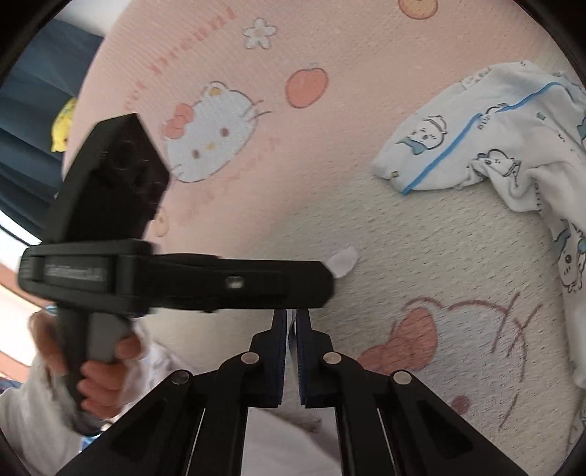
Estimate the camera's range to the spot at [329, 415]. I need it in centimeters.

10.8 centimeters.

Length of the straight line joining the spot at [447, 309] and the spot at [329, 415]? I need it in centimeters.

I'd say 9.1 centimeters.

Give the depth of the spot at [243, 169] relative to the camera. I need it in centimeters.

That's 29.8 centimeters.

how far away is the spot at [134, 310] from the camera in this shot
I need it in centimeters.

The depth is 6.7 centimeters.

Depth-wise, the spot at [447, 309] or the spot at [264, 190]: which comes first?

Should be the spot at [447, 309].

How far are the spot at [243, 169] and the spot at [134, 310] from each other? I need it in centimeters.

Approximately 27.0 centimeters.

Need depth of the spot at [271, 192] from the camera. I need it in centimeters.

Somewhere near 23.6 centimeters.

